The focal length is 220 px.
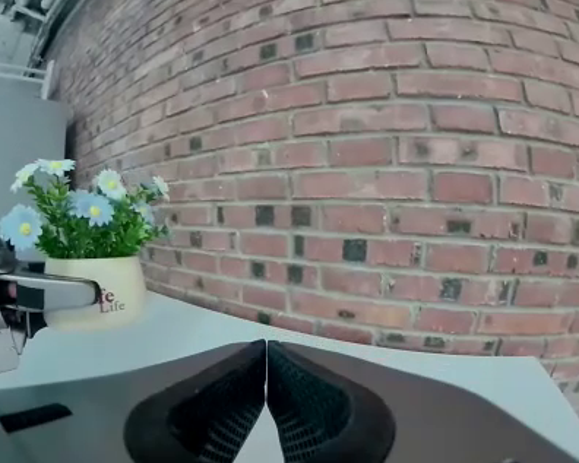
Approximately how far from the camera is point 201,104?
1.515 ft

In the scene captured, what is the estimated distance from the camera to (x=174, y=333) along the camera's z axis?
15.55 inches

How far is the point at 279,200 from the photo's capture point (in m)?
0.428

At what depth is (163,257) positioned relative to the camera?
57.2 cm

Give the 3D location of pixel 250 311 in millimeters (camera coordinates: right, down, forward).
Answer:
(-88, 186, 486)

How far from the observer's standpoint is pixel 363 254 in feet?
1.270

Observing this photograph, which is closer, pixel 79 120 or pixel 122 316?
pixel 122 316

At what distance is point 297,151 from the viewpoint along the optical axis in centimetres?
40.3

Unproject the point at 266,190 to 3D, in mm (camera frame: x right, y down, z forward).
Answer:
(-45, -82, 435)

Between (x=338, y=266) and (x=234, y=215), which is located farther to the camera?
(x=234, y=215)

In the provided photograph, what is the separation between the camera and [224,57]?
426 millimetres

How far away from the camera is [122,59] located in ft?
1.829

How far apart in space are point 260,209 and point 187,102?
339 mm

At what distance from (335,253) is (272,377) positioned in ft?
1.062

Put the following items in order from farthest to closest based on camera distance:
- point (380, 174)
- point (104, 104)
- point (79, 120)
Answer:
1. point (79, 120)
2. point (104, 104)
3. point (380, 174)

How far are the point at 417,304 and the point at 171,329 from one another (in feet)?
1.611

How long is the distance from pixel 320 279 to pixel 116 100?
88.9 centimetres

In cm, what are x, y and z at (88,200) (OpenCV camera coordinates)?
(-21.5, -3.5, 18.3)

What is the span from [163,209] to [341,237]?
0.469m

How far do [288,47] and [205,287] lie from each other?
578mm

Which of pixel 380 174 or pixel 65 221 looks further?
pixel 380 174

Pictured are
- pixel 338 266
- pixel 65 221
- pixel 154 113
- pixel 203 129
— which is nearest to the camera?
pixel 65 221

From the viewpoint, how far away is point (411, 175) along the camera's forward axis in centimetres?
34.3
